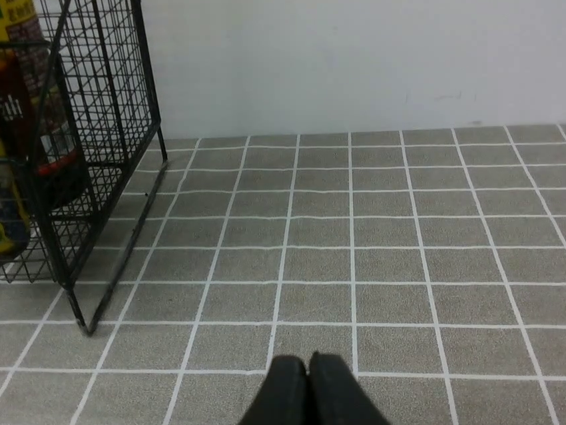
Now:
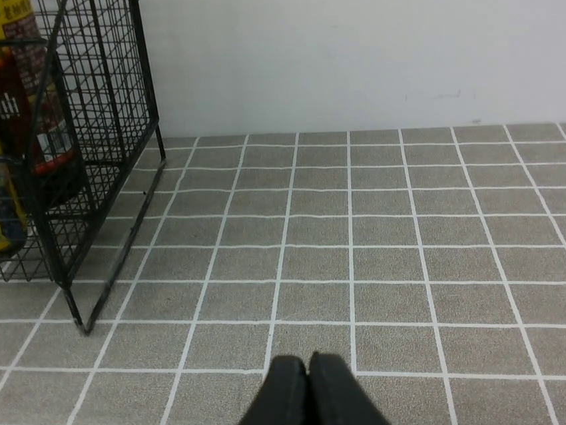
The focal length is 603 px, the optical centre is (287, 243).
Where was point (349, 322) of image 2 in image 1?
[350, 322]
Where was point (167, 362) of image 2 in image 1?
[169, 362]
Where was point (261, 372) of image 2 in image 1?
[262, 373]
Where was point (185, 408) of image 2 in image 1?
[187, 409]
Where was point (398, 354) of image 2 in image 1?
[399, 355]
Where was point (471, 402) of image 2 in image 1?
[472, 403]
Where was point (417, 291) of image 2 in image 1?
[418, 292]
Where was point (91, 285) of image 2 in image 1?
[94, 286]
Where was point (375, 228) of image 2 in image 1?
[376, 229]
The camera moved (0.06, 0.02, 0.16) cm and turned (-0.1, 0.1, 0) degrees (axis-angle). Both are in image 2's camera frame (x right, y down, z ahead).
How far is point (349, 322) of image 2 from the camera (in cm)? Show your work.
Match in image 1: (350, 322)
Lens distortion: small
Corrected for the turn = (350, 322) rotated by (0.1, -0.1, 0) degrees = (349, 321)
Disparity in y = 321 - 322 = -1 px, too small to triangulate
Estimated depth ≈ 36.7 cm
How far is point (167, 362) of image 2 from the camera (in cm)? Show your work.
Match in image 1: (169, 362)
Lens distortion: small
Corrected for the turn = (169, 362) rotated by (0.1, -0.1, 0) degrees = (168, 361)
Disparity in x = 168 - 167 = 1 px, too small to triangulate
Estimated depth ≈ 34.8 cm
